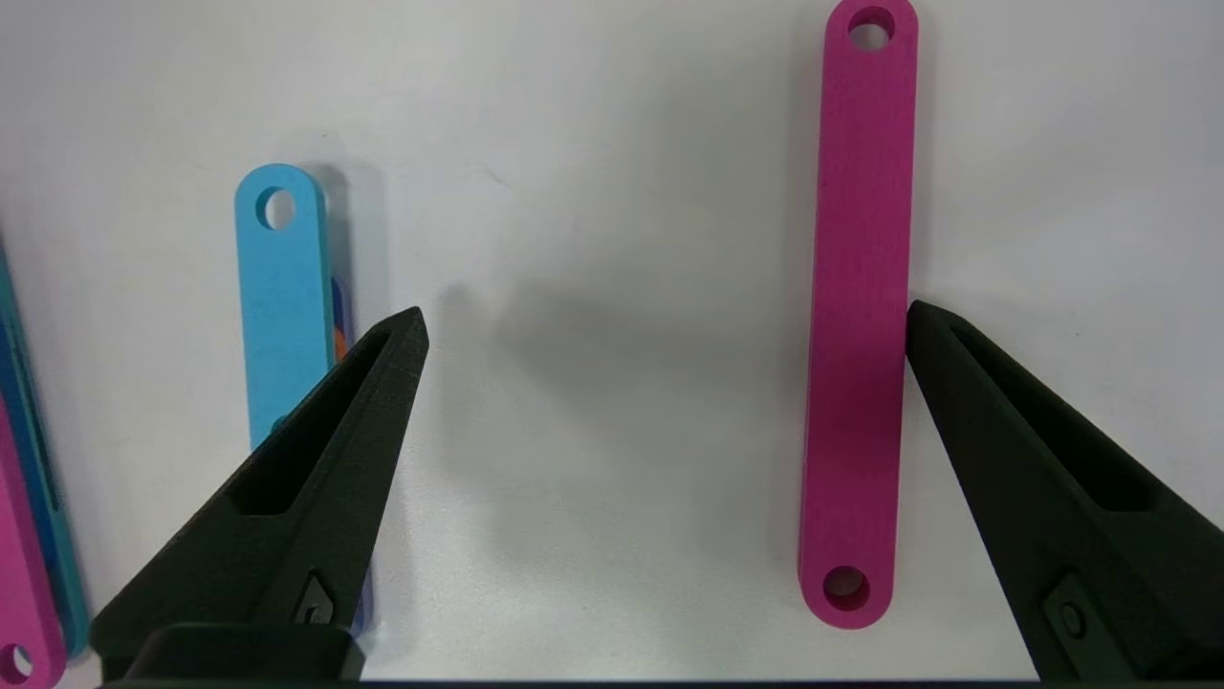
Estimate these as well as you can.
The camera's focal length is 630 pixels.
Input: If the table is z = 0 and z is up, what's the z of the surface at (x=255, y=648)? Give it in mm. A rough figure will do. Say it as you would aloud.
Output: eighty-one millimetres
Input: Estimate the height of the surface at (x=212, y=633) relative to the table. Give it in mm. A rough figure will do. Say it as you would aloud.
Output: eighty-one millimetres
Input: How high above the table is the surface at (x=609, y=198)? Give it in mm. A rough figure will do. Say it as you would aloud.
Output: zero millimetres
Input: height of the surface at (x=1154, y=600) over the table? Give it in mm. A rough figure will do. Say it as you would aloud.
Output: sixty-three millimetres
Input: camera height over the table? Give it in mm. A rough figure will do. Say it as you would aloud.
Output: one hundred thirty-six millimetres
